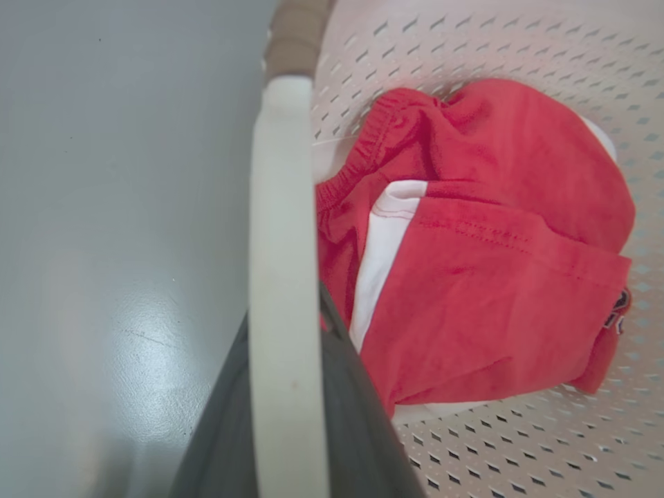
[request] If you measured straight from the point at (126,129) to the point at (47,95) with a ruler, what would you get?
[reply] about 8.4 cm
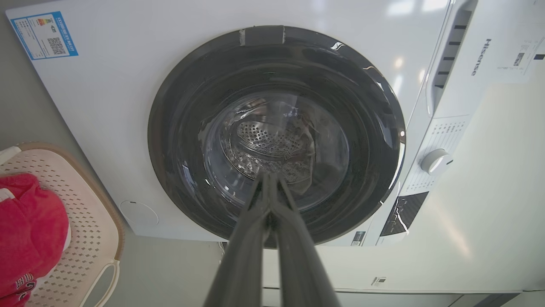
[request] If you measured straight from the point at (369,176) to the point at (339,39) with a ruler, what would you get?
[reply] about 25.4 cm
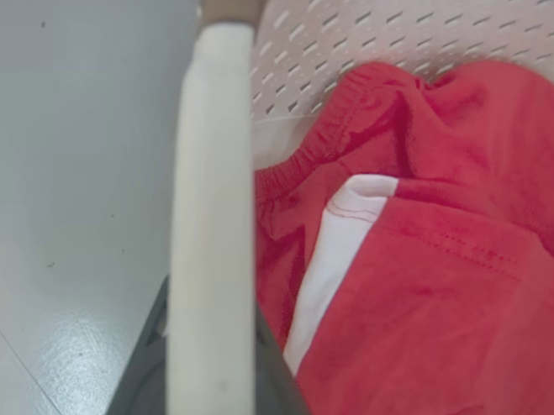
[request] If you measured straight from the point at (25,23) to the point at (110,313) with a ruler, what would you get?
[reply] about 15.3 cm
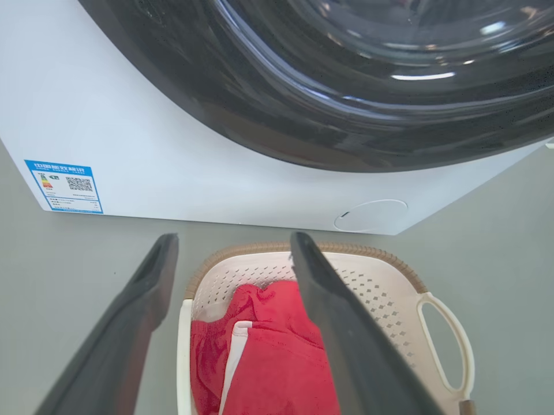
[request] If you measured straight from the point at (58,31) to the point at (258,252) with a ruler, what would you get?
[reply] about 25.9 cm
